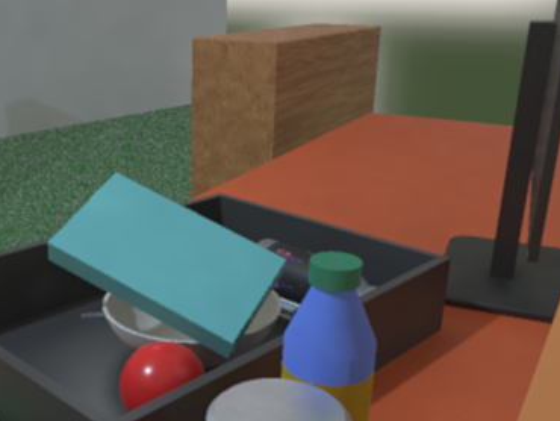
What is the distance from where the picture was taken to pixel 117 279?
0.550m

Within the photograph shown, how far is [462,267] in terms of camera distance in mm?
853

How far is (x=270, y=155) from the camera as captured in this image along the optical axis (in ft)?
5.606

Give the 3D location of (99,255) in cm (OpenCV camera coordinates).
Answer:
(-14.3, 3.5, 56.1)

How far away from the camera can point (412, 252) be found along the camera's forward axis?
0.708 metres

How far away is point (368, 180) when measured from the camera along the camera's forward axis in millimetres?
1251

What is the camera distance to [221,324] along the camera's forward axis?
543mm

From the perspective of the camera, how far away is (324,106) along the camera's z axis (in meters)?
1.984

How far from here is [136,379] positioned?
495 millimetres

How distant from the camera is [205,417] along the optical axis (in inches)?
18.05
